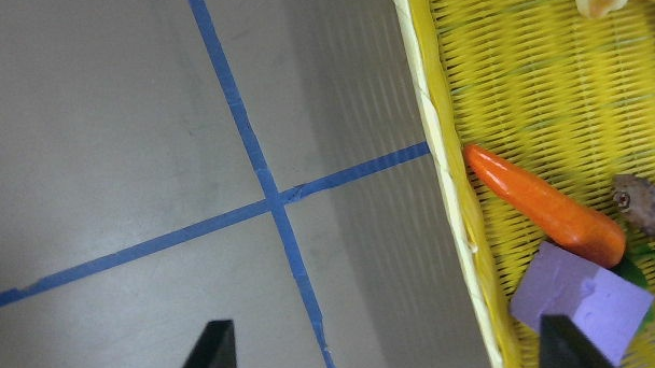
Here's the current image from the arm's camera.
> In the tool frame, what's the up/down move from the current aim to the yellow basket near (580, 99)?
0.072 m up.
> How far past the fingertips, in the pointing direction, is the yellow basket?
Around 0.227 m.
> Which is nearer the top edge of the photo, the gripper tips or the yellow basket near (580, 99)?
The yellow basket near (580, 99).
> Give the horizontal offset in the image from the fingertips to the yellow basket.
0.162 m to the right.
